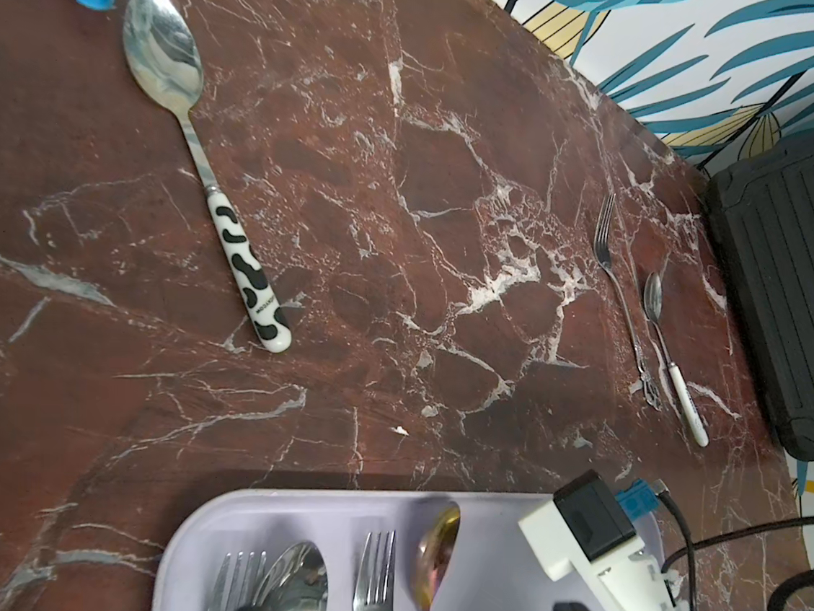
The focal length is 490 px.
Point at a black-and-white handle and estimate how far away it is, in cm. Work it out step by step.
Position in the image: (263, 306)
Edges: (209, 186), (282, 350)
Size in the image = sqrt((282 - 209)^2 + (350 - 186)^2) = 180 px
Actual size ≈ 8.8 cm
Depth = focal length * actual size / size in the image = 490 * 8.8 / 180 = 24.0 cm
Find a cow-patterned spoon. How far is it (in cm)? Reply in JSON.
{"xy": [158, 39], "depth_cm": 24.0}
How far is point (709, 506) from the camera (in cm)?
49.7
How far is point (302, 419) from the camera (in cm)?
25.7
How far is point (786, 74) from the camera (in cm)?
61.5
